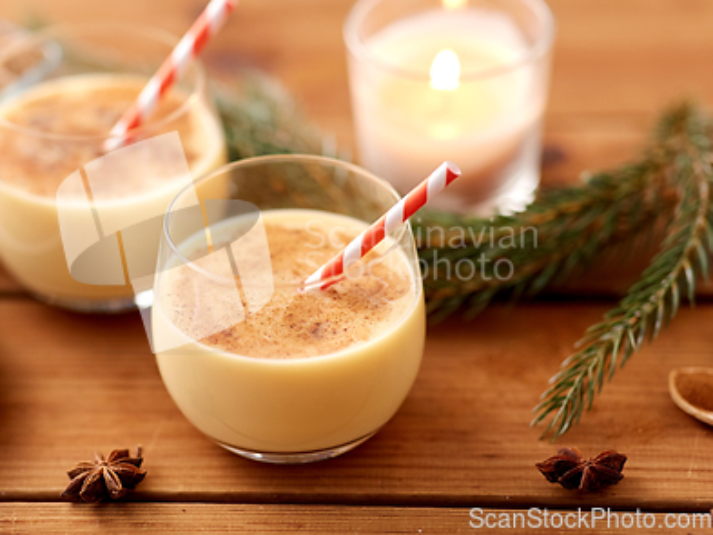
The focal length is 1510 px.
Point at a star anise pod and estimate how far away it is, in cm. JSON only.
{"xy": [583, 470], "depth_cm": 48.5}
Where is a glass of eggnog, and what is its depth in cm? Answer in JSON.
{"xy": [278, 323], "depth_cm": 47.5}
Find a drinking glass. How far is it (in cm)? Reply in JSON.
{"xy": [77, 151], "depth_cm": 55.5}
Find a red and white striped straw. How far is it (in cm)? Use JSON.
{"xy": [173, 68], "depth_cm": 55.0}
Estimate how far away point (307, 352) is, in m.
0.469
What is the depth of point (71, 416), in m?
0.526
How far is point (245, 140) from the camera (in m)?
0.610
